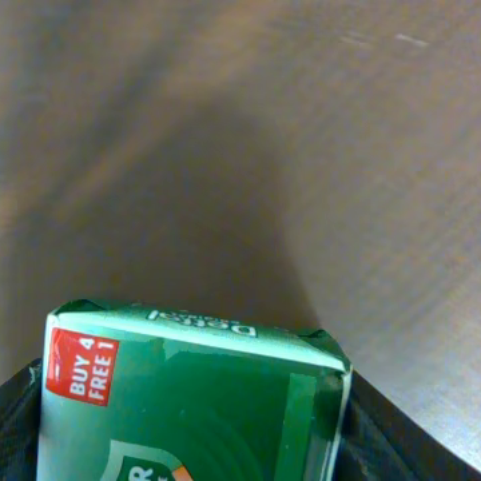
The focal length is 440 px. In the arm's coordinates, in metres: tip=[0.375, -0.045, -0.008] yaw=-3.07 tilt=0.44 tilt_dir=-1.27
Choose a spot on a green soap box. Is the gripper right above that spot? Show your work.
Green soap box: pixel (195, 400)
Going straight down, the gripper lands at: (183, 397)
Error right in the image ≈ 0.004 m
Error up in the image ≈ 0.007 m
Image right, in the arm's axes = (cos(yaw), sin(yaw)) = (cos(-3.07), sin(-3.07)) = (-0.997, -0.072)
Image up, in the arm's axes = (-sin(yaw), cos(yaw)) = (0.072, -0.997)
Move = error right × image right + error up × image up = 0.004 × (-0.997, -0.072) + 0.007 × (0.072, -0.997) = (-0.003, -0.007) m
Goal = tip + move = (0.375, -0.045) + (-0.003, -0.007) = (0.372, -0.052) m
Distance to move = √((-0.003)² + (-0.007)²) = 0.008 m
Lined up (within 0.02 m)? 0.008 < 0.02, so yes
